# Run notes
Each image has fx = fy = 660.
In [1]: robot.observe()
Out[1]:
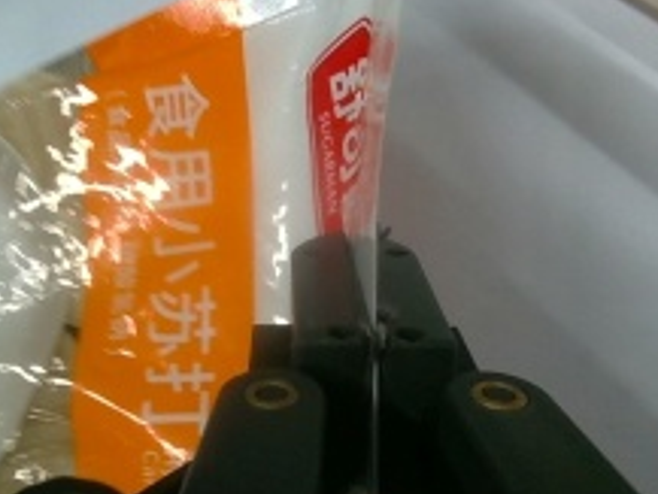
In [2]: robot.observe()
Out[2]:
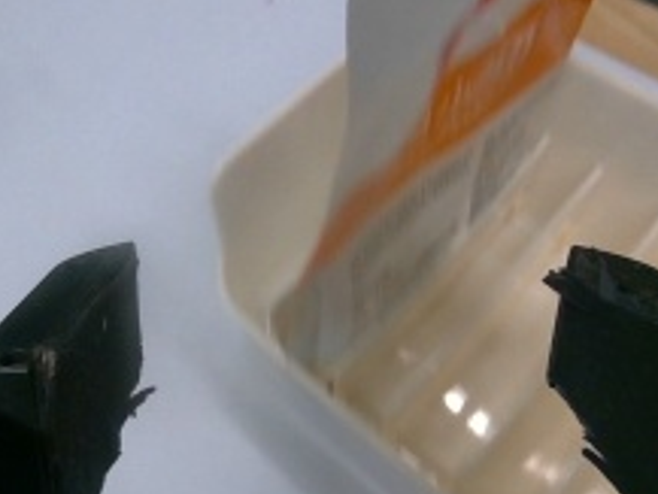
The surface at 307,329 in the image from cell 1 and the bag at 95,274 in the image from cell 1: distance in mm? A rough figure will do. about 68mm
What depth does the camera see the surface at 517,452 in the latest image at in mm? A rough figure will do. about 264mm
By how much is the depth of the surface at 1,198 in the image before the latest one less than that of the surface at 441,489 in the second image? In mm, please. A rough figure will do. 117mm
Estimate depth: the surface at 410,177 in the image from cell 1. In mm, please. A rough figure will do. about 155mm
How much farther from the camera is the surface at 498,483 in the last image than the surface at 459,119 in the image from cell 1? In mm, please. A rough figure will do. 102mm
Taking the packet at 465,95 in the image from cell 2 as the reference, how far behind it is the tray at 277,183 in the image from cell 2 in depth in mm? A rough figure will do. about 65mm
